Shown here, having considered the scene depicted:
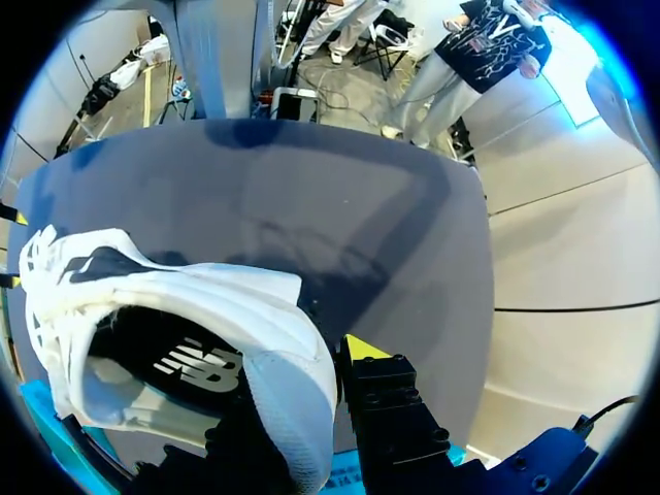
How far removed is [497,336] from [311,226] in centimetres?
145.4

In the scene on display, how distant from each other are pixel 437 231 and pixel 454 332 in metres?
0.223

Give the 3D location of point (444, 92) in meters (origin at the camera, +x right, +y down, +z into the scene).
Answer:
(0.729, -1.003, 0.942)

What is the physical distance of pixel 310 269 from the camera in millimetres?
329

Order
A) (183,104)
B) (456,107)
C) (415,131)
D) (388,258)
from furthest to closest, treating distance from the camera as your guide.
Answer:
(415,131) → (456,107) → (183,104) → (388,258)

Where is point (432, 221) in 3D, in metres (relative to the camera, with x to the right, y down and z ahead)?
(0.215, -0.065, 0.412)

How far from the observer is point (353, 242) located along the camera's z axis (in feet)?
1.161

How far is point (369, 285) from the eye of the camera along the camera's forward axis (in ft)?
1.156

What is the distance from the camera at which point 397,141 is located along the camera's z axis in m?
0.420

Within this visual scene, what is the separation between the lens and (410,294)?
1.223ft

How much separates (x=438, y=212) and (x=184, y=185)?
0.492 m

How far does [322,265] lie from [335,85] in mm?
1683

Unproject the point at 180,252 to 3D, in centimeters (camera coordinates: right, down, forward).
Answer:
(-22.3, -0.1, 27.6)

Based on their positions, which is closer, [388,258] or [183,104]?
[388,258]

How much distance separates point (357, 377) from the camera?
0.078 meters

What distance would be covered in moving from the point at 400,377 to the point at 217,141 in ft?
1.343

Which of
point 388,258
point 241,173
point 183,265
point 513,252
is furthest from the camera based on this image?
point 513,252

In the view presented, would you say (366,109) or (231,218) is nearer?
(231,218)

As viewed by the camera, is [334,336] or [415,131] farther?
[415,131]

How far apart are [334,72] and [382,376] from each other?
6.674ft

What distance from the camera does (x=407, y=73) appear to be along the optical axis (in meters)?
1.677

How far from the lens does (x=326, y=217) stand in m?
0.347

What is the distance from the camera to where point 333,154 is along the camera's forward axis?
0.369 meters
